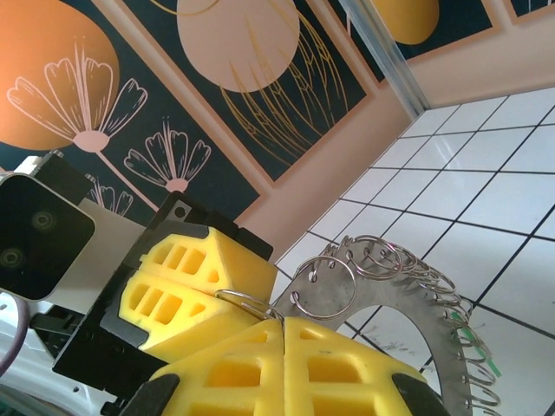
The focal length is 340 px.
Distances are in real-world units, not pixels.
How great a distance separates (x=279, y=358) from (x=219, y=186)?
660 mm

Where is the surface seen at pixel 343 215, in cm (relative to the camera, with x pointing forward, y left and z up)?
(67.6, -13.1, -0.7)

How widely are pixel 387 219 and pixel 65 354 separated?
506 mm

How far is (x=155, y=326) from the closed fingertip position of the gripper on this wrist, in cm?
5.0

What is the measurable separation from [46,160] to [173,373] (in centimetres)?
12.8

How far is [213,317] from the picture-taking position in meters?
0.105

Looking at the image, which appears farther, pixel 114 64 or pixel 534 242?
pixel 114 64

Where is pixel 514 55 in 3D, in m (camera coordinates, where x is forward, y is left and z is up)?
(0.596, -0.417, 0.275)

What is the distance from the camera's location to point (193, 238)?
13.6 cm

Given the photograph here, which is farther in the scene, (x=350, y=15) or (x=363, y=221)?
(x=350, y=15)

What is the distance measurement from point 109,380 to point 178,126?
58.3 cm

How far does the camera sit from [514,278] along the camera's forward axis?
0.346 m

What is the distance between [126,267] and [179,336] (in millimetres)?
63

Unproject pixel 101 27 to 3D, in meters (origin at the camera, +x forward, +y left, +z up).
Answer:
(0.598, 0.309, 0.325)

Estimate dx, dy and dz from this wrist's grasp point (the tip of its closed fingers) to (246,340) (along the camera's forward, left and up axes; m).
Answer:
(-0.015, 0.009, 0.005)

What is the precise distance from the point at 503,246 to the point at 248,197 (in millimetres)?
479

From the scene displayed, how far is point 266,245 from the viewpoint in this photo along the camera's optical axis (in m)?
0.201

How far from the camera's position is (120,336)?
12.5 centimetres

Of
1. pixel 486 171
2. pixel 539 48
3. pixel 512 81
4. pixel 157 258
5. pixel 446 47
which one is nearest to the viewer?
pixel 157 258

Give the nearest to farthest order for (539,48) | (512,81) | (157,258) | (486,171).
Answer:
1. (157,258)
2. (486,171)
3. (539,48)
4. (512,81)

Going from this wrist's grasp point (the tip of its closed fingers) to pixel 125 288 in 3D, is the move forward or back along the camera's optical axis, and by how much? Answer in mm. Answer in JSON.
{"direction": "forward", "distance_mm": 50}

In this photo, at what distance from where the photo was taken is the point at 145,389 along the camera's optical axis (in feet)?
0.197

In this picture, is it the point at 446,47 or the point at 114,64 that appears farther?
the point at 446,47

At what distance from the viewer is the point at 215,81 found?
68.5 centimetres

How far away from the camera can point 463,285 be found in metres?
0.379

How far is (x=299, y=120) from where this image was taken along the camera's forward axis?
29.78 inches

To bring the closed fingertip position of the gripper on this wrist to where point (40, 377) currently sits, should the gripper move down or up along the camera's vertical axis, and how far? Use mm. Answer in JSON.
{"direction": "down", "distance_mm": 138}
